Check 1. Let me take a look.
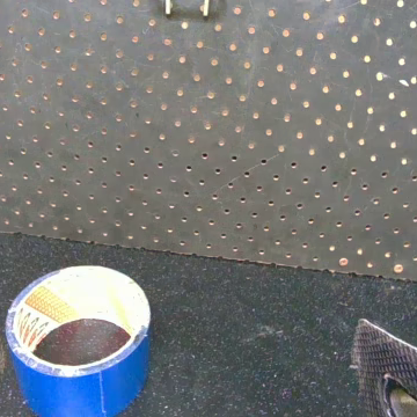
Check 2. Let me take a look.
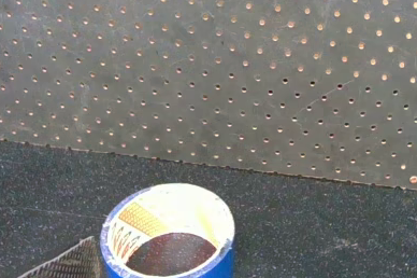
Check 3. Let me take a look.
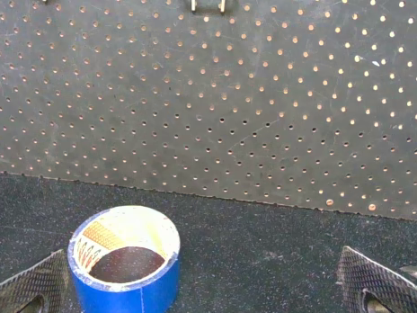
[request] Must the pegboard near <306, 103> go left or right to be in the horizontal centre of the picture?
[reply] left
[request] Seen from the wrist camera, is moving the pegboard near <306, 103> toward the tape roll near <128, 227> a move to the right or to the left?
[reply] left
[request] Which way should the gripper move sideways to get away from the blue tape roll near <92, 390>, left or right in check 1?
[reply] right
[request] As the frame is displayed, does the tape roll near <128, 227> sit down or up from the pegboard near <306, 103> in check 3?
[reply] down
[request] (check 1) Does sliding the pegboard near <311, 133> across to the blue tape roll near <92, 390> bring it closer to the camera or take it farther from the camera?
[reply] closer
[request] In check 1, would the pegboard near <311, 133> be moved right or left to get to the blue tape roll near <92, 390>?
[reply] left
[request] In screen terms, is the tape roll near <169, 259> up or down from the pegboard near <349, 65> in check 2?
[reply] down
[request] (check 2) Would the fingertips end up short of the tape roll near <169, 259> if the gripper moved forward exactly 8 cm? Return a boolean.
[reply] true
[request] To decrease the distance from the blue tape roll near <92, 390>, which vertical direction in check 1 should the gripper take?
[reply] down
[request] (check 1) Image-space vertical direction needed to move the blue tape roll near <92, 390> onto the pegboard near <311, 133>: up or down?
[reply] up
